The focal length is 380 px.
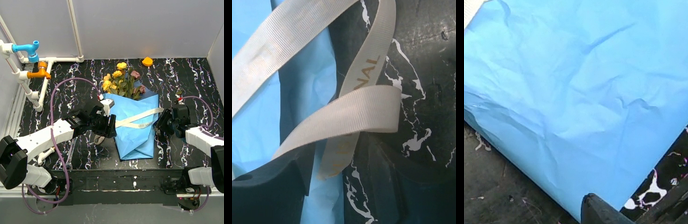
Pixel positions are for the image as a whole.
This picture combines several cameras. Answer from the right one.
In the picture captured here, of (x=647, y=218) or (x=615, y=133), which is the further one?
(x=647, y=218)

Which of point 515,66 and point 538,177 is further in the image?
point 538,177

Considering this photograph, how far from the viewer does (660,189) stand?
316 mm

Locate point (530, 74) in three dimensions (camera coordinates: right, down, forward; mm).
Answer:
(-23, -18, 193)

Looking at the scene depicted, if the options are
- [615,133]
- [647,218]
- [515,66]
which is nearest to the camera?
[515,66]

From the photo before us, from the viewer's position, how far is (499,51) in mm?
186

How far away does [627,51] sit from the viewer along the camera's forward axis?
0.214 metres

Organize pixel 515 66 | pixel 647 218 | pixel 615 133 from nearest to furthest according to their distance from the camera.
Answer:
pixel 515 66, pixel 615 133, pixel 647 218

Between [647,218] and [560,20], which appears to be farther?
[647,218]

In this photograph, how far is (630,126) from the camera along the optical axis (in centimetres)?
21.9

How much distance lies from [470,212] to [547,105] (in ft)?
0.297

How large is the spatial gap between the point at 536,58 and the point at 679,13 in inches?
3.28

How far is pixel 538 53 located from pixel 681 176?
18.8 centimetres

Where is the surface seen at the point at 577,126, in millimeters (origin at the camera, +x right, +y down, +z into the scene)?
(0, 8, 207)

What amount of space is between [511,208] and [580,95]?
94 millimetres

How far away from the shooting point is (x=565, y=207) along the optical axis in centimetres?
23.5

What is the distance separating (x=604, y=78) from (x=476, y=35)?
0.230 feet

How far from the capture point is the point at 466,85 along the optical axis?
181 millimetres

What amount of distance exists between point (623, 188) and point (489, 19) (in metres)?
0.126

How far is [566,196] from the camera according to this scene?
0.227 meters

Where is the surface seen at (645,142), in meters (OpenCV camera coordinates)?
(0.039, 0.018, 0.227)

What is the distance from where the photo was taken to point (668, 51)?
220 mm

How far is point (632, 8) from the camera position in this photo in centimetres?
21.5
